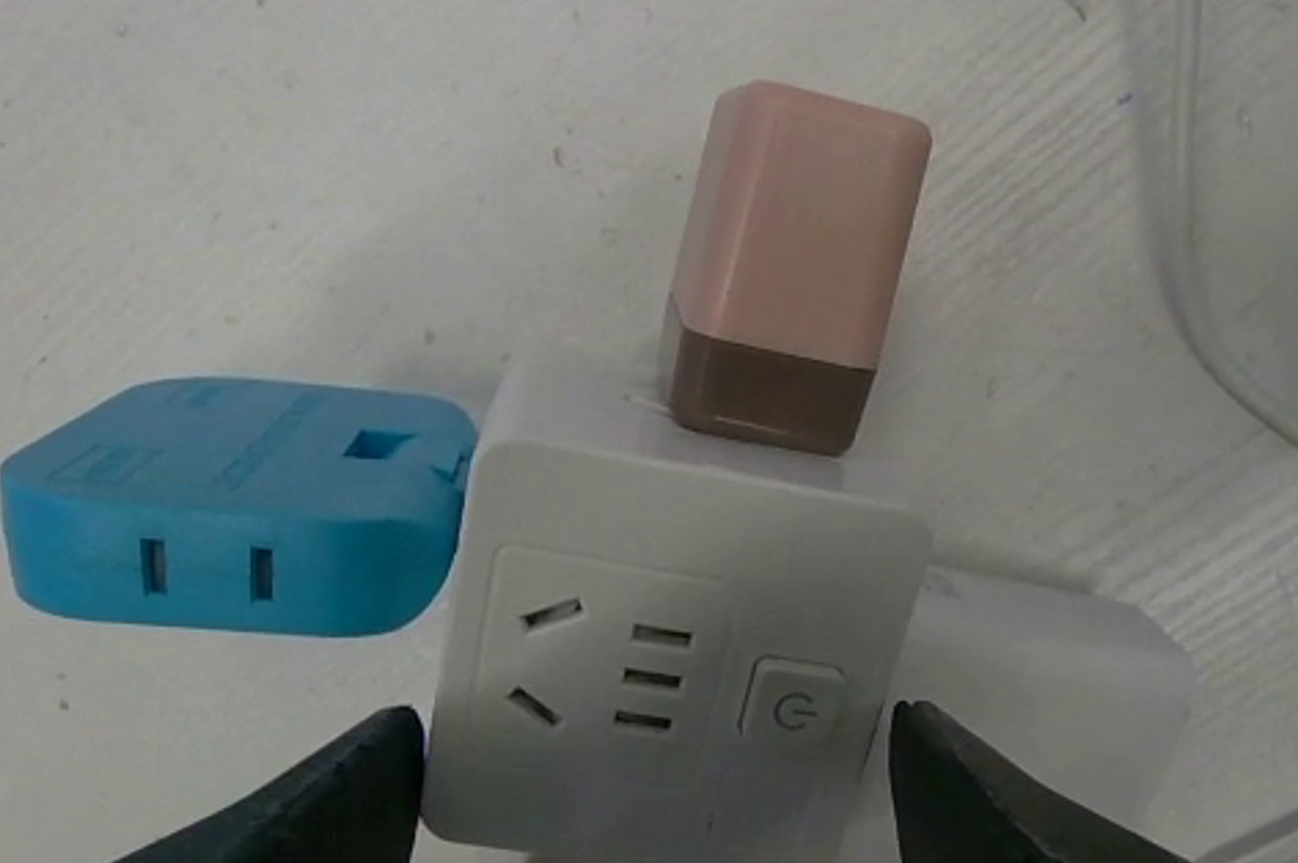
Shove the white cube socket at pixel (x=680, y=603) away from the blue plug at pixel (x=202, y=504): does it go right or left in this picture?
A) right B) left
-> A)
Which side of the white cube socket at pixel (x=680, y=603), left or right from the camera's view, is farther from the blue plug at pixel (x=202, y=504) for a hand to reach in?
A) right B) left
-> A)
